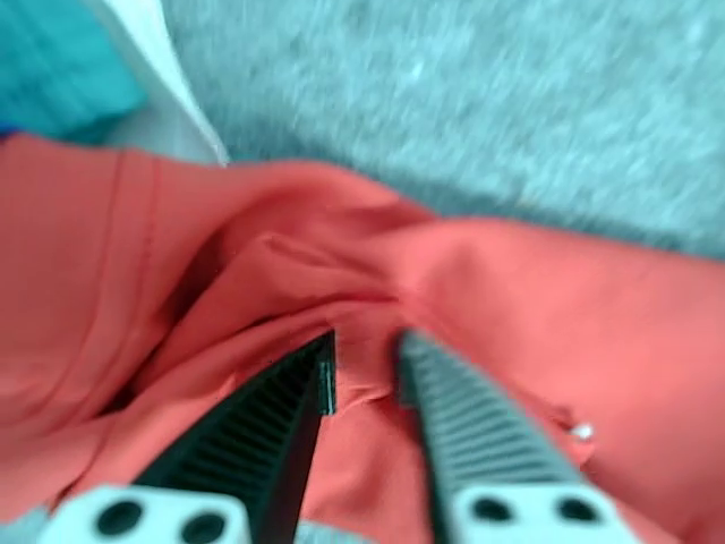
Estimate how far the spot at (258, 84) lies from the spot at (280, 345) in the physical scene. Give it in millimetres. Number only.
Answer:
65
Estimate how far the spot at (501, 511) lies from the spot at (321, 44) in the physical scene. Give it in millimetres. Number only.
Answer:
104
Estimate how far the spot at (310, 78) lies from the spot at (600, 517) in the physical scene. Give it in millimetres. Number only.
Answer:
105
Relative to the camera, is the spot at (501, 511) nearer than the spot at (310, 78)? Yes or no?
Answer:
yes
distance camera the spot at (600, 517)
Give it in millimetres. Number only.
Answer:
72
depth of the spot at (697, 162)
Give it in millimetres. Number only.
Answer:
131
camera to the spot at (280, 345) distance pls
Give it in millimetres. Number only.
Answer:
133
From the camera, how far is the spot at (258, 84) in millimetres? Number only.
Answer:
124
